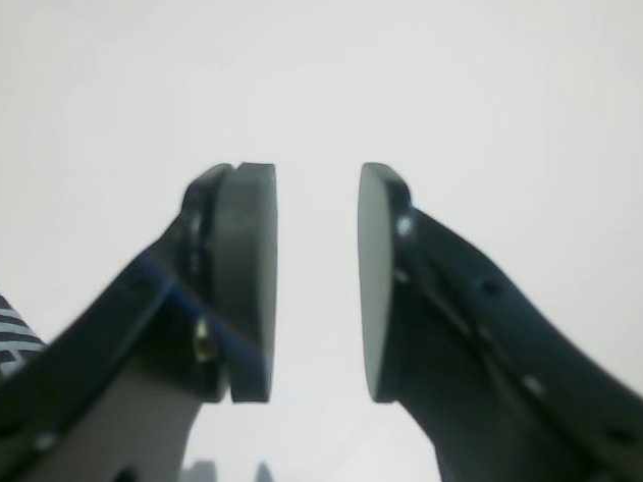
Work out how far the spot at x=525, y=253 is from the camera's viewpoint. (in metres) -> Maybe 0.274 metres.
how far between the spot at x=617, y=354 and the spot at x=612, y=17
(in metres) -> approx 0.283 metres
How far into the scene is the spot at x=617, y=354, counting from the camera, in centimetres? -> I'd say 24.2 centimetres.
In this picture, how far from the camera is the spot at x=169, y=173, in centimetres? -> Looks like 29.2 centimetres.
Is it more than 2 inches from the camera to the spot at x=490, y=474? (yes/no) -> yes
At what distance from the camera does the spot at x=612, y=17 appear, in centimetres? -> I'd say 40.3 centimetres.
